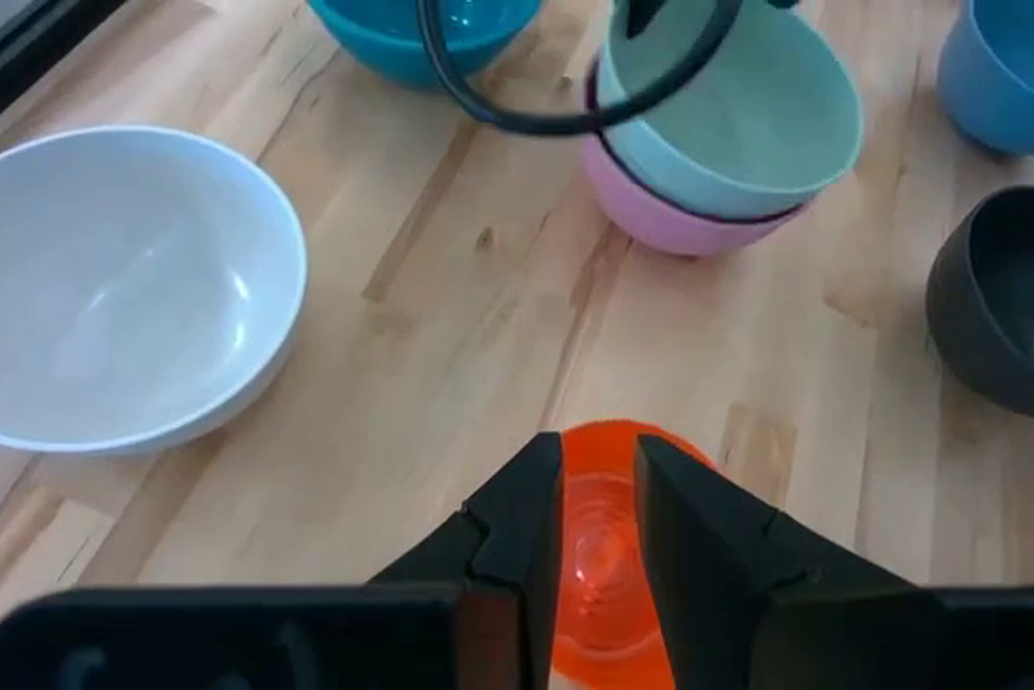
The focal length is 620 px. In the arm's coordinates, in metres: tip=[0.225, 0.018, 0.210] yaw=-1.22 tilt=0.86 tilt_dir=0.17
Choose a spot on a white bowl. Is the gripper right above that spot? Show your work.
White bowl: pixel (119, 265)
Spot straight below the gripper: (472, 596)
Offset right in the picture: about -0.190 m
Offset up in the picture: about 0.149 m
Picture right, in the arm's axes = (cos(yaw), sin(yaw)) = (cos(-1.22), sin(-1.22)) = (0.344, -0.939)
Picture up, in the arm's axes = (-sin(yaw), cos(yaw)) = (0.939, 0.344)
Move = offset right * picture right + offset up * picture up = -0.190 * (0.344, -0.939) + 0.149 * (0.939, 0.344) = (0.075, 0.230) m
New position = tip + move = (0.225, 0.018) + (0.075, 0.230) = (0.300, 0.248) m
Distance to move = sqrt(0.075^2 + 0.230^2) = 0.242 m
Lined up (within 0.02 m)? 0.242 >= 0.02, so no
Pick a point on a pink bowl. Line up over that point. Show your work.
Pink bowl: pixel (680, 232)
Spot straight below the gripper: (472, 596)
Offset right in the picture: about 0.095 m
Offset up in the picture: about 0.178 m
Picture right, in the arm's axes = (cos(yaw), sin(yaw)) = (cos(-1.22), sin(-1.22)) = (0.344, -0.939)
Picture up, in the arm's axes = (-sin(yaw), cos(yaw)) = (0.939, 0.344)
Move = offset right * picture right + offset up * picture up = 0.095 * (0.344, -0.939) + 0.178 * (0.939, 0.344) = (0.200, -0.028) m
New position = tip + move = (0.225, 0.018) + (0.200, -0.028) = (0.425, -0.010) m
Distance to move = sqrt(0.200^2 + (-0.028)^2) = 0.202 m
Lined up before the move (within 0.02 m)? 0.202 >= 0.02, so no
